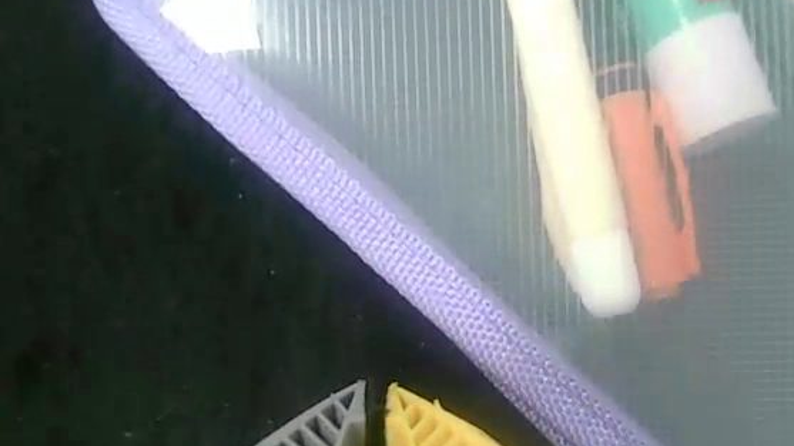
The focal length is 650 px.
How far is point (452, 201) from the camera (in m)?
0.147
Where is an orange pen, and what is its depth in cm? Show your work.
Pixel: (653, 175)
Opposite edges: (627, 63), (678, 287)
Size in the image = sqrt((678 - 627)**2 + (287 - 63)**2) = 230 px
Real size ~ 5.2 cm
Depth = focal length * real size / size in the image = 650 * 5.2 / 230 = 14.7 cm
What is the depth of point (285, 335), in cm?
14.6
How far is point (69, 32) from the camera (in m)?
0.155
